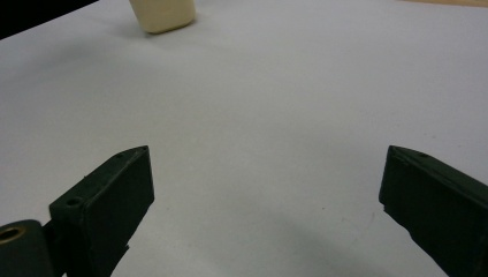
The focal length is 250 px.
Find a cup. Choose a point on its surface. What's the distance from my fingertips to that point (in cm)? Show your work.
Where the fingertips would meet: at (263, 152), depth ~ 11.2 cm
Cup: at (161, 15), depth ~ 33.7 cm
Forward = object depth - fingertip depth = 33.7 - 11.2 = 22.5 cm
Right of the fingertips ~ -12.0 cm
Down from the fingertips ~ -17.2 cm
Straight-line distance = sqrt(forward**2 + right**2 + down**2) = sqrt(22.5**2 + (-12.0)**2 + (-17.2)**2) = 30.8 cm
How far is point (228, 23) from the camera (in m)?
0.35
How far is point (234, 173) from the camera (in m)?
0.17
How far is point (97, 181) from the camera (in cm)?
6.7
